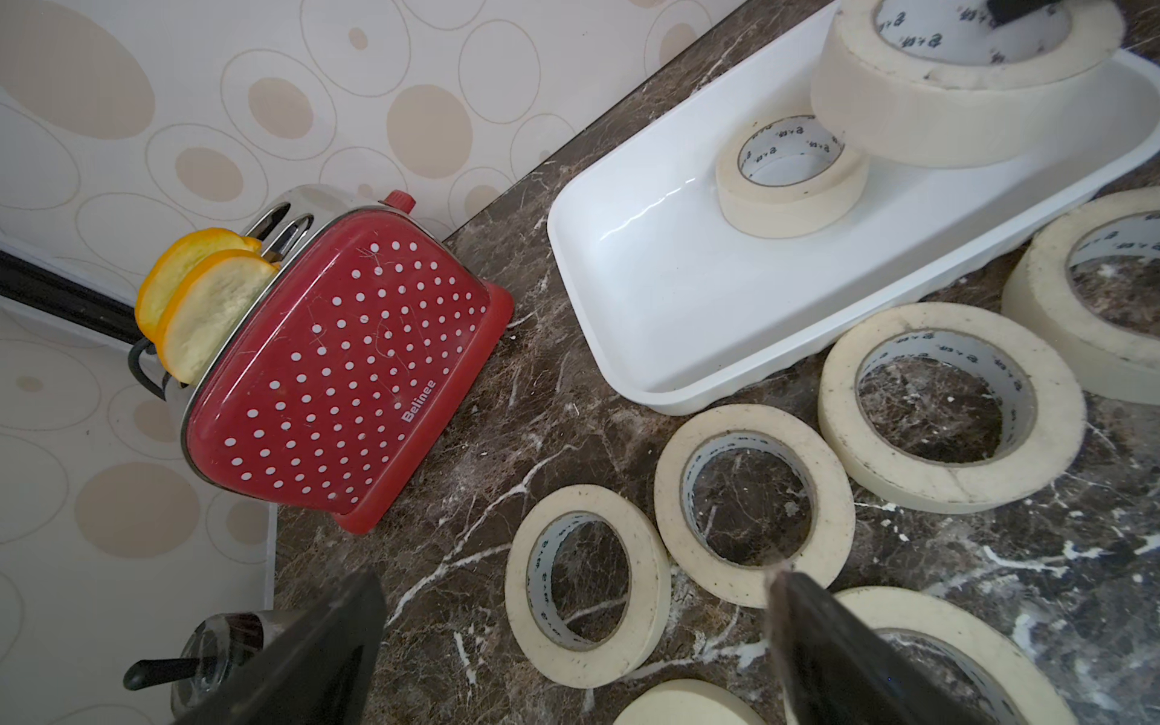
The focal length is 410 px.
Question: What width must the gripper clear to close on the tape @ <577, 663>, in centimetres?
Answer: 11.8 centimetres

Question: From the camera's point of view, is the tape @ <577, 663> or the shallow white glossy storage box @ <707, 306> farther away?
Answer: the shallow white glossy storage box

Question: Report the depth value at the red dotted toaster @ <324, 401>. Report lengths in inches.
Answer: 12.8 inches

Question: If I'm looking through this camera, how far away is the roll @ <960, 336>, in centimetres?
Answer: 24.3 centimetres

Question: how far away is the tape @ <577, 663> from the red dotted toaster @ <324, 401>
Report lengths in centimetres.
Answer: 26.1 centimetres

